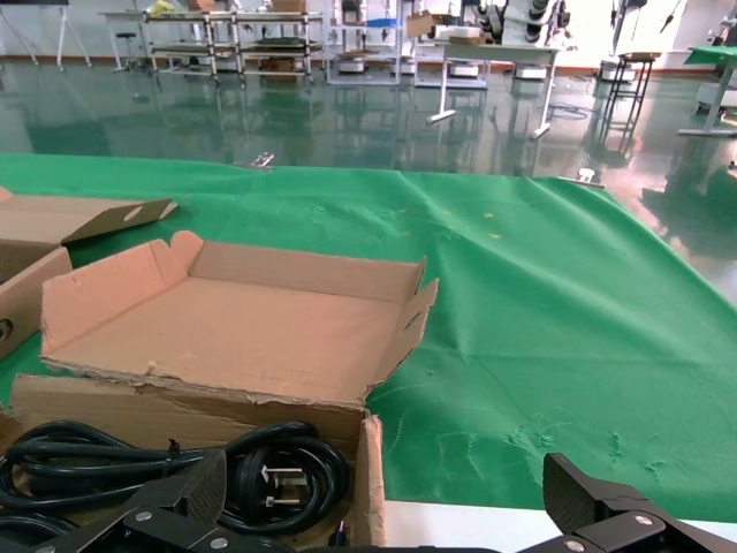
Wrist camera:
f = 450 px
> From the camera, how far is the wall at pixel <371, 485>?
199 millimeters.
